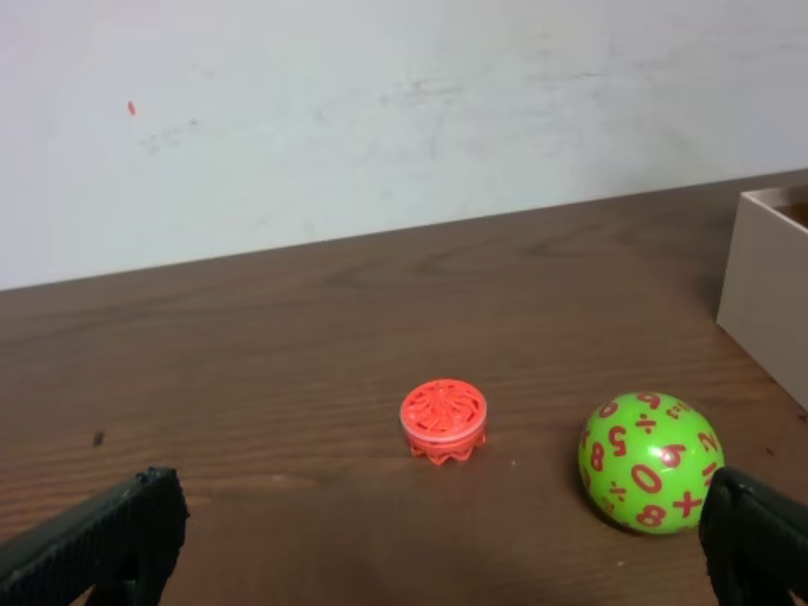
If I put my fingers on the right side of the ball, from the camera's view, are they between the ball and the orange disc?
no

From the camera's view, which side of the orange disc faces away from the ball, right or left, so a sideways reach there won't hit the ball?
left

